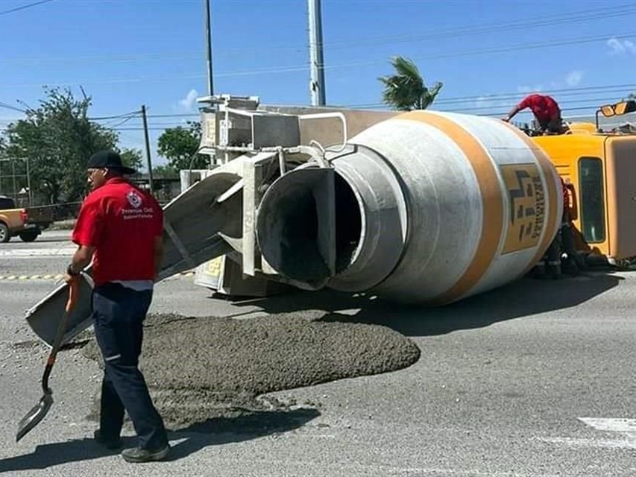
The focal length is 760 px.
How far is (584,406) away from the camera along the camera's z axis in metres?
5.29

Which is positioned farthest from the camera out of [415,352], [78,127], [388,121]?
[78,127]

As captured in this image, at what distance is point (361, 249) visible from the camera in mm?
7320

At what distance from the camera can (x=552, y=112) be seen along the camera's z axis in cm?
1172

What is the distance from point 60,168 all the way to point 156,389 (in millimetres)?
43135

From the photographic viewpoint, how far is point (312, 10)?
22.6m

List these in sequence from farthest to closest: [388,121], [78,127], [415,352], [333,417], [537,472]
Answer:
[78,127], [388,121], [415,352], [333,417], [537,472]

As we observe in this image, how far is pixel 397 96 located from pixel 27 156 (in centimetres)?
3020

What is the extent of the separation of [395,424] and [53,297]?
328 cm

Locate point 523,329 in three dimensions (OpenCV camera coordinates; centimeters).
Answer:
(209, 93, 773)

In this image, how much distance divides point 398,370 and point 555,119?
22.5 ft

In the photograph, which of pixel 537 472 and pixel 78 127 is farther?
pixel 78 127

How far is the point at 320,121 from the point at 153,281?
5.27m

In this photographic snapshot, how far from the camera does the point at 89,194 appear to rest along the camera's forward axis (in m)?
4.43

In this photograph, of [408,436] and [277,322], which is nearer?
[408,436]

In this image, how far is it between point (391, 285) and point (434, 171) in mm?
1275

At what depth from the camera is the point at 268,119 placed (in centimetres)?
901

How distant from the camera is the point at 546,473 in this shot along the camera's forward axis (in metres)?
4.13

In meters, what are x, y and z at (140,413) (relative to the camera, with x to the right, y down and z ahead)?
(-1.02, 1.01, 4.39)

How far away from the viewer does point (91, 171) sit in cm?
456

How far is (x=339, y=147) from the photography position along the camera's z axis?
8201mm

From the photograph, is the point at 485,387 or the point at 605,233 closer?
the point at 485,387

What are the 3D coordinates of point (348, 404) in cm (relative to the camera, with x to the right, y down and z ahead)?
(22, 119, 546)
